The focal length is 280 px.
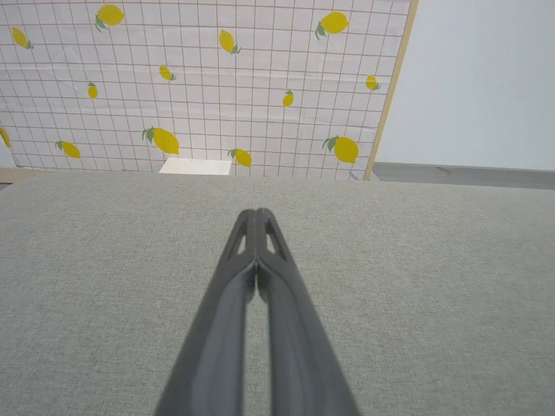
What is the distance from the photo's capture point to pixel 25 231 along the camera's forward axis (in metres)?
0.290

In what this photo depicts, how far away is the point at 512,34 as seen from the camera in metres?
0.955

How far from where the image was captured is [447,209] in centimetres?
40.1

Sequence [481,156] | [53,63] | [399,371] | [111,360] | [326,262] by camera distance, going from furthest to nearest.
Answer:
[481,156], [53,63], [326,262], [399,371], [111,360]

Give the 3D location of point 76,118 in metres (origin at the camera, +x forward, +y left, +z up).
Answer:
(0.838, 0.654, 0.292)

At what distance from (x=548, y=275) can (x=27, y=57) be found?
1.201 m

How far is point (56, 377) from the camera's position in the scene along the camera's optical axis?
176 mm

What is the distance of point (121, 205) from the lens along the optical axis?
34.7 cm

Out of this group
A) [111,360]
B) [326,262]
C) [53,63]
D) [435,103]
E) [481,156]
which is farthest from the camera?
[481,156]

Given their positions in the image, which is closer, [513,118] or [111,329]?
[111,329]

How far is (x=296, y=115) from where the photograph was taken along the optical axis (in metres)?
0.881

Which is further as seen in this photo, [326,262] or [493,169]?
[493,169]

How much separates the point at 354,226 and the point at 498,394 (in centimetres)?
19.1

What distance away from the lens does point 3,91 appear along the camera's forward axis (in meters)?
0.764

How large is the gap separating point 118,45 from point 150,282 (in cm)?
78.3

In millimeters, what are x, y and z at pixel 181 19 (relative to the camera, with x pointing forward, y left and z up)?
(707, 253, 503)

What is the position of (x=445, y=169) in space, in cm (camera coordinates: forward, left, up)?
(125.3, -69.5, 16.2)

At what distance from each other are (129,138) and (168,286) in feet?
2.667

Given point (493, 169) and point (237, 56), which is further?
point (493, 169)

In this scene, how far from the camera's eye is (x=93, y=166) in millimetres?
941

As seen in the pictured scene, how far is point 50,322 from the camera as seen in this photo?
206mm

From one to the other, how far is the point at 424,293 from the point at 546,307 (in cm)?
10.7

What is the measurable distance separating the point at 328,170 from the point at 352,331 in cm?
80.6
